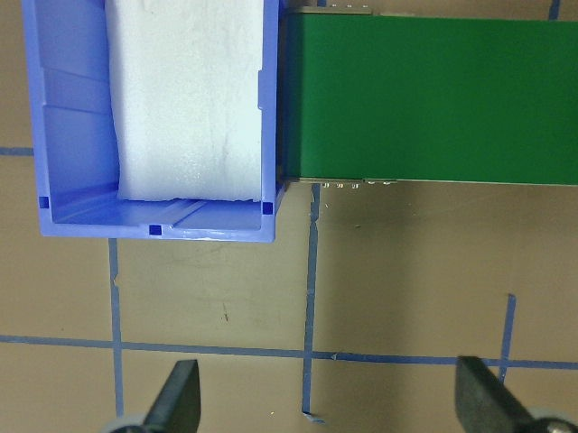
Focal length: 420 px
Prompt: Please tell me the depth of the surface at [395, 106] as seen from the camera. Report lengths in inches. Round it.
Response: 15 inches

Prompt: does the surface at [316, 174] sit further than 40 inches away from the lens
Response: No

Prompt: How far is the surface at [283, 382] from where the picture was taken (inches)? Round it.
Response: 21 inches

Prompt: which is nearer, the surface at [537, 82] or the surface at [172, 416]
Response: The surface at [172, 416]

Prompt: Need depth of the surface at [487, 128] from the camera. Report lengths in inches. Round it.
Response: 15 inches

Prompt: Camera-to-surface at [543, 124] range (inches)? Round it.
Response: 15 inches

